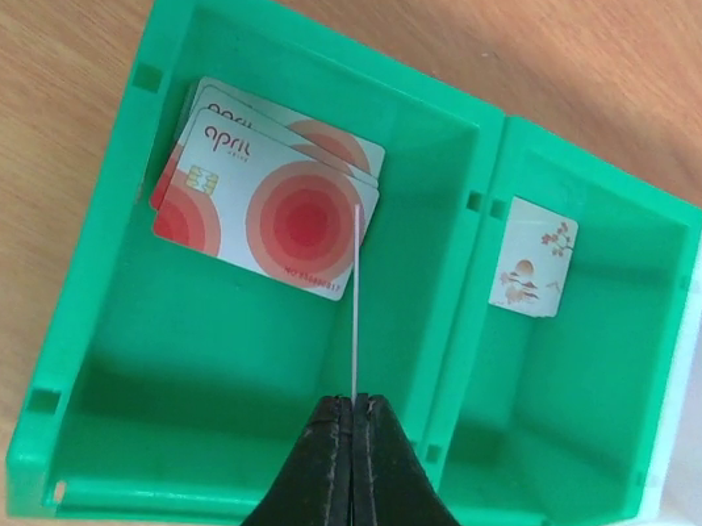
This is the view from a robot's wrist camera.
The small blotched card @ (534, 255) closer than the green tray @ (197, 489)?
Nope

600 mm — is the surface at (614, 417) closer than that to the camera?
Yep

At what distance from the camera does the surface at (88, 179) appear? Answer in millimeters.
Roughly 201 mm

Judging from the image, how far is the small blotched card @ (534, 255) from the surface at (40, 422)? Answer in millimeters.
Roughly 228 mm

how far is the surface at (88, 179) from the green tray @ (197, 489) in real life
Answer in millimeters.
Roughly 125 mm

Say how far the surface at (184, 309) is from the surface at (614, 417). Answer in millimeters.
Roughly 200 mm

